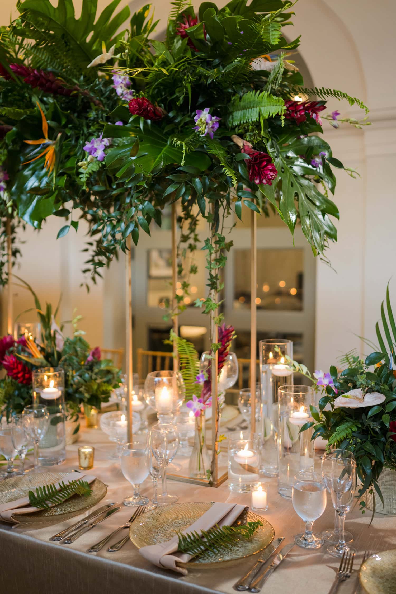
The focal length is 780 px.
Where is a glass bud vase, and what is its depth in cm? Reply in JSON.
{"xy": [199, 451], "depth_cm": 215.1}
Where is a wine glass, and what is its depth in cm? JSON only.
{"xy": [341, 498], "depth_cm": 174.0}
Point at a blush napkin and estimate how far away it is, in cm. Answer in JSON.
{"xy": [202, 523], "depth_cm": 178.7}
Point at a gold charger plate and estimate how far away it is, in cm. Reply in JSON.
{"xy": [184, 518], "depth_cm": 186.9}
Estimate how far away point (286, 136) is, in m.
2.031
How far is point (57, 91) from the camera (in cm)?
218.1
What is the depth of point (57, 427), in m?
2.279
